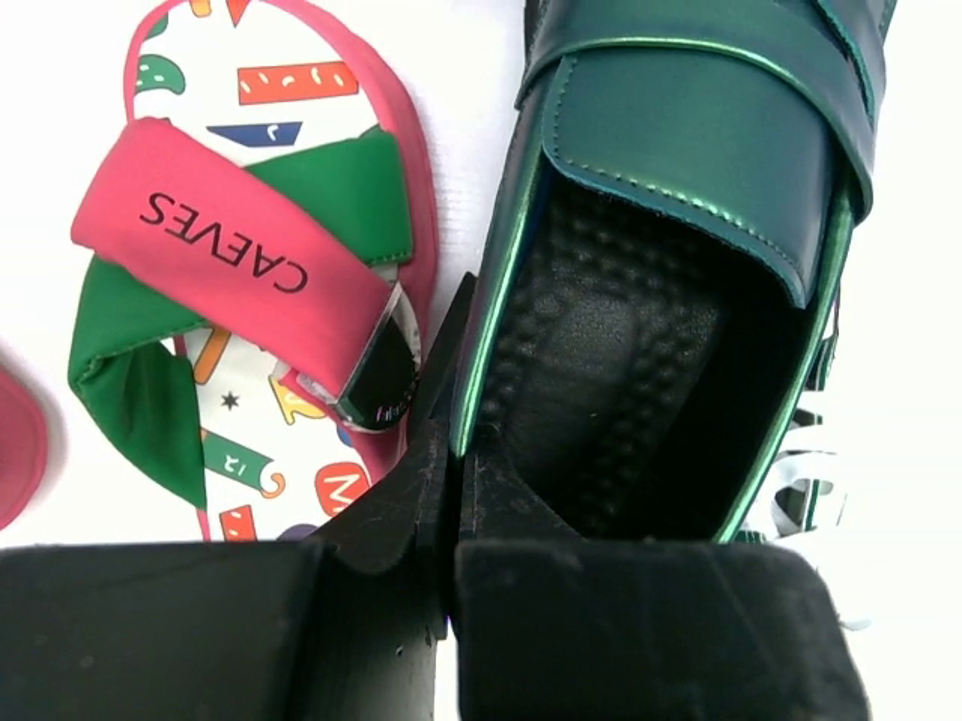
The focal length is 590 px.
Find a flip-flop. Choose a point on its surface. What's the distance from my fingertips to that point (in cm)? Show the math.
Where the fingertips would meet: at (462, 433), depth ≈ 14.9 cm
Flip-flop: at (259, 217), depth ≈ 16.6 cm
Forward = object depth − fingertip depth = 16.6 − 14.9 = 1.7 cm
Right of the fingertips ≈ -5.8 cm
Down from the fingertips ≈ -5.9 cm
Straight-line distance = √(forward² + right² + down²) = √(1.7² + (-5.8)² + (-5.9)²) = 8.4 cm
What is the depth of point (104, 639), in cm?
3.0
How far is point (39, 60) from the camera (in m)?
0.221
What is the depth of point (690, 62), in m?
0.104
